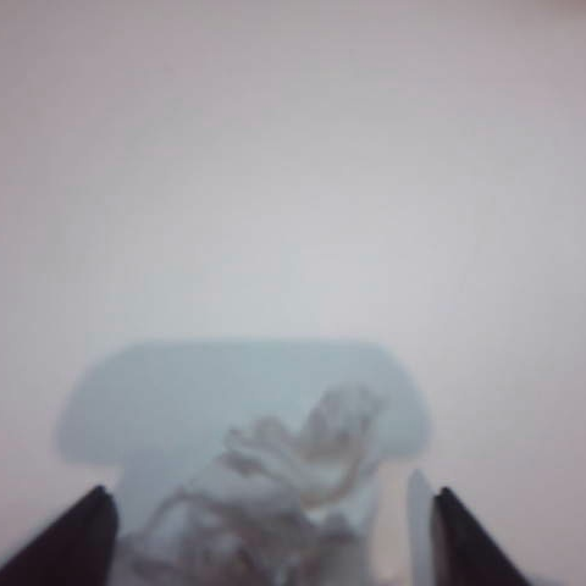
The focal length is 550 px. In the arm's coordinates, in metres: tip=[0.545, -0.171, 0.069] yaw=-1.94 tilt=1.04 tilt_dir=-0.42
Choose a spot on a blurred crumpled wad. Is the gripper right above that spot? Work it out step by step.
Blurred crumpled wad: pixel (297, 459)
Going straight down, the gripper lands at: (274, 520)
Gap right in the image ≈ 0.004 m
Gap up in the image ≈ 0.012 m
Image right, in the arm's axes = (cos(yaw), sin(yaw)) = (cos(-1.94), sin(-1.94)) = (-0.361, -0.933)
Image up, in the arm's axes = (-sin(yaw), cos(yaw)) = (0.933, -0.361)
Move = gap right × image right + gap up × image up = 0.004 × (-0.361, -0.933) + 0.012 × (0.933, -0.361) = (0.010, -0.008) m
Goal = tip + move = (0.545, -0.171) + (0.010, -0.008) = (0.555, -0.179) m
Length of the move = √(0.010² + (-0.008)²) = 0.013 m
Lined up (within 0.02 m)? 0.013 < 0.02, so yes
